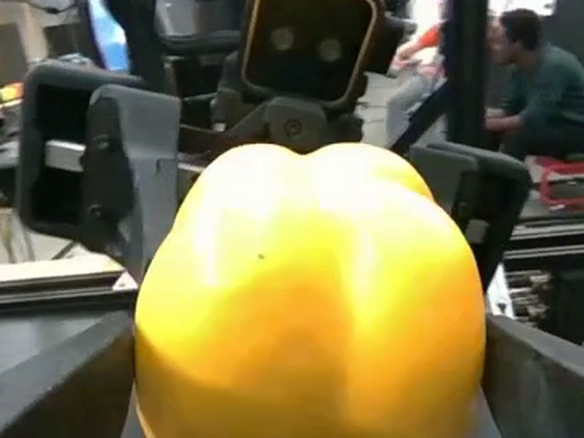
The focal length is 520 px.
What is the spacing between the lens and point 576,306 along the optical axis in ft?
2.070

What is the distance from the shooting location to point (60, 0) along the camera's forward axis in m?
1.129

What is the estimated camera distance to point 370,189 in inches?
4.00

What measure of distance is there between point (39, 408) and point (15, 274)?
0.807 m

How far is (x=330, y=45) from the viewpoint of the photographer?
20.2cm

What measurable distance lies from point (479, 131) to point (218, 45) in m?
0.398

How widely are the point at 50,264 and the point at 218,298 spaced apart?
0.796 metres

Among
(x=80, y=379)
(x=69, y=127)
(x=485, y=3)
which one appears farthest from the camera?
(x=485, y=3)

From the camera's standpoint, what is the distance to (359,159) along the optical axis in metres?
0.116

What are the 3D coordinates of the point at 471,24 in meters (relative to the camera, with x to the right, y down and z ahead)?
(0.177, -0.193, 0.534)

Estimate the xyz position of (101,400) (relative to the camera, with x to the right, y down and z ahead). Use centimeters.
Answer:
(-3.3, 3.1, 8.5)

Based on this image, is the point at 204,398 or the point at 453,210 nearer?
the point at 204,398

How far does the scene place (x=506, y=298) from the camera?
548 millimetres

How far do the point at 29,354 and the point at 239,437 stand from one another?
562 mm

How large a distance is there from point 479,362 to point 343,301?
0.100ft

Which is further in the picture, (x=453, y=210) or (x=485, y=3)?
(x=485, y=3)

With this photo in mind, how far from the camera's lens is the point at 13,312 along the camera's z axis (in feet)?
2.164

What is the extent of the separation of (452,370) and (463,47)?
51.5 cm

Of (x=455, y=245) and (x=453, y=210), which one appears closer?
(x=455, y=245)

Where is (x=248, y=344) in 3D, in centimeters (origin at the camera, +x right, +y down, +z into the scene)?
(-0.7, 2.1, 8.7)

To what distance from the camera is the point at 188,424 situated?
0.296 feet

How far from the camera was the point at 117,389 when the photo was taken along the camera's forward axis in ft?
0.298

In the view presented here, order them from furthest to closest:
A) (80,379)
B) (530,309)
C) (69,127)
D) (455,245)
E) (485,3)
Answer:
1. (530,309)
2. (485,3)
3. (69,127)
4. (455,245)
5. (80,379)
